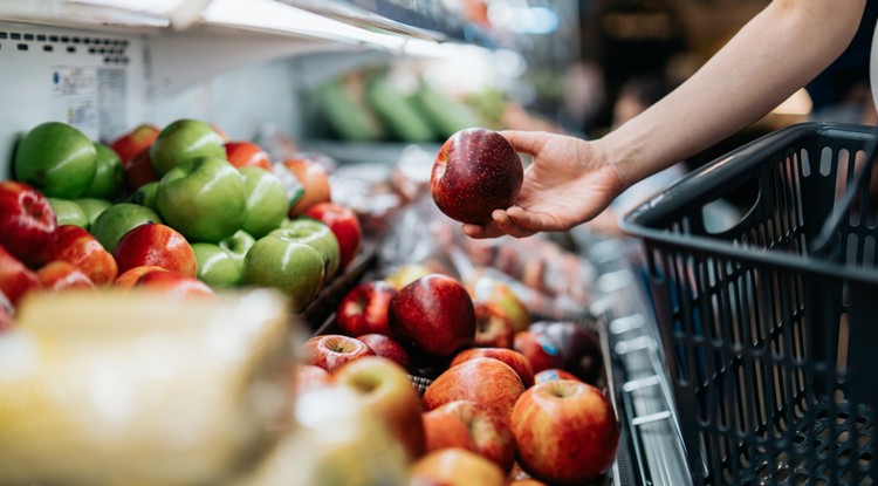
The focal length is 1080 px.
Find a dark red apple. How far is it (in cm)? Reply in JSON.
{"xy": [475, 176], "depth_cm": 89.1}
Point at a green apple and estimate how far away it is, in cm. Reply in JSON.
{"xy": [203, 199], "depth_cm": 91.1}
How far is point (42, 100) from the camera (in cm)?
95.0
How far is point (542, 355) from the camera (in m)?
1.00
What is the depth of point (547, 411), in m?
0.77
